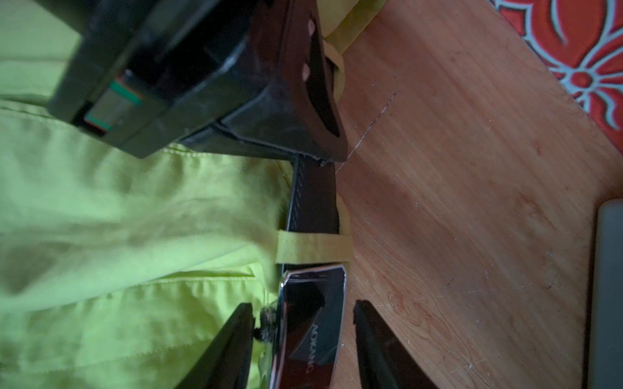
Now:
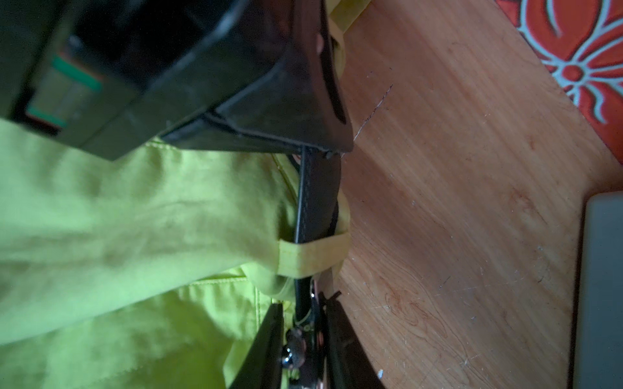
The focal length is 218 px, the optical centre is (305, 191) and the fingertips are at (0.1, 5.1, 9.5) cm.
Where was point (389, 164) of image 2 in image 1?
[392, 167]
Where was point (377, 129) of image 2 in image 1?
[381, 134]
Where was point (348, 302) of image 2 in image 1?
[352, 299]
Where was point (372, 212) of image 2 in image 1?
[376, 213]
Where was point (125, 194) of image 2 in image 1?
[151, 192]
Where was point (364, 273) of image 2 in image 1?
[367, 271]
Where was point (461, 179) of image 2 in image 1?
[465, 183]
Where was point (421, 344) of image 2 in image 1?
[424, 344]
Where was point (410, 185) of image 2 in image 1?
[413, 188]
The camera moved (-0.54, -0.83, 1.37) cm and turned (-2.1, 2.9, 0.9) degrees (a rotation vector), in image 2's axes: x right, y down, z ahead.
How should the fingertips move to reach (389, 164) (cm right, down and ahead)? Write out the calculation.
In image 1: (392, 167)
Lens distortion: small, but non-square pixels can throw off triangulation
Estimated depth: about 23.8 cm
Right of the camera: about 9.1 cm
Down from the camera: about -2.8 cm
From the fingertips = (right, down, depth) - fingertips = (9.1, -2.8, 23.8) - (0.1, 5.1, 9.5) = (9.0, -7.9, 14.3) cm
Would closing now pinch that exact spot? no
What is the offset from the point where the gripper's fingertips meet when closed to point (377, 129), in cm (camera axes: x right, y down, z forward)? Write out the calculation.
In image 1: (381, 134)
Lens distortion: small
Without the rotation = (381, 134) rotated by (2.1, -2.9, -0.9) degrees = (369, 125)
Parallax in x = 369 - 377 = -8 px, too small to triangulate
Estimated depth: about 24.0 cm
Right of the camera: about 7.9 cm
Down from the camera: about -6.4 cm
From the fingertips = (right, down, depth) - fingertips = (7.9, -6.4, 24.0) - (0.1, 5.1, 9.5) = (7.8, -11.5, 14.5) cm
Would closing now pinch that exact spot? no
